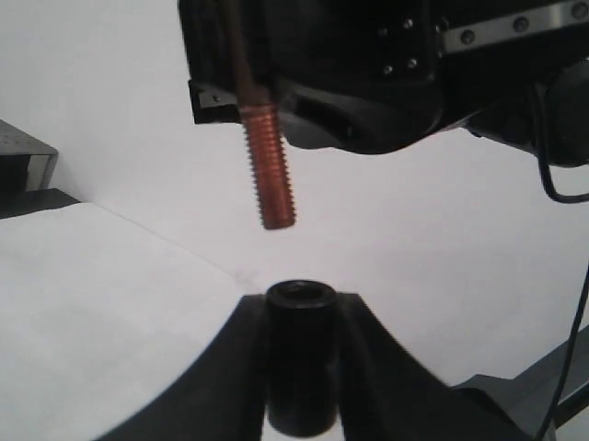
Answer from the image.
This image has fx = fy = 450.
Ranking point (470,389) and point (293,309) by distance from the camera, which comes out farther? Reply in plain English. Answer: Point (470,389) is deeper.
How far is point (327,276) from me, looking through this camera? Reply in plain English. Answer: The camera is 773 mm from point (327,276).
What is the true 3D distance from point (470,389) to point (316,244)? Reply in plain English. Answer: Just about 376 mm.
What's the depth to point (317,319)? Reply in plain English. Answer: Its depth is about 104 mm.
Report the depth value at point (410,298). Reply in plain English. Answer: Depth: 744 mm.
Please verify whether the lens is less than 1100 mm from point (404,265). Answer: Yes
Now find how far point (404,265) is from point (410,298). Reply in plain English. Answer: 57 mm
